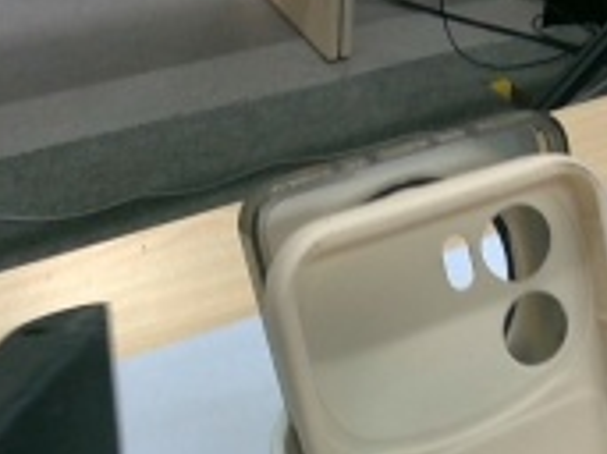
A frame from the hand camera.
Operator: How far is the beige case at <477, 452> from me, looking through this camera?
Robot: 17.4cm
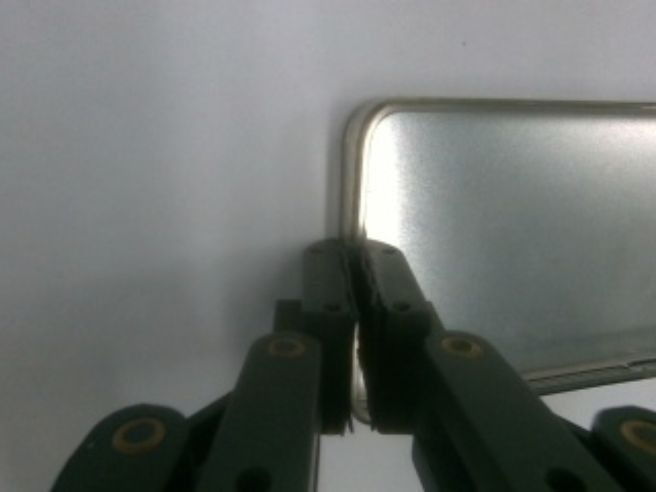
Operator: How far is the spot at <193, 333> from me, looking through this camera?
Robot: 10.4cm
